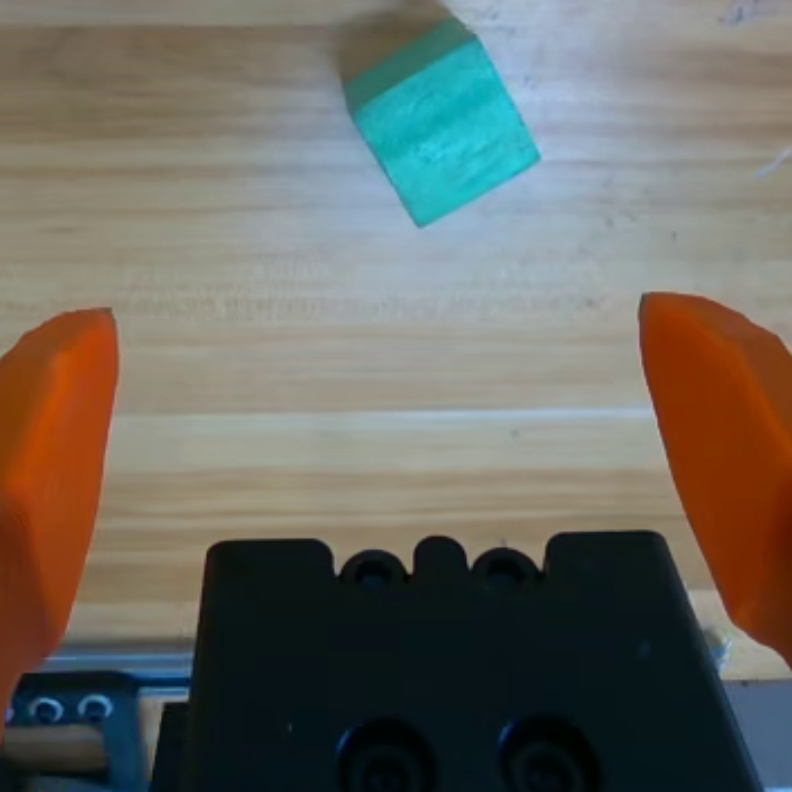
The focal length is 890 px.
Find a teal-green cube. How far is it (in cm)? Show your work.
Location: (440, 122)
Opposite edges: (399, 51), (483, 194)
Size in pixels = √((483 − 399)² + (194 − 51)²) = 166 px
Real size ≈ 4.9 cm
Distance from the camera = focal length × real size / size in pixels = 890 × 4.9 / 166 = 26.3 cm
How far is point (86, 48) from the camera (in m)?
0.27
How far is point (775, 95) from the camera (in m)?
0.28
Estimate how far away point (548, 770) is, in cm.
6.4
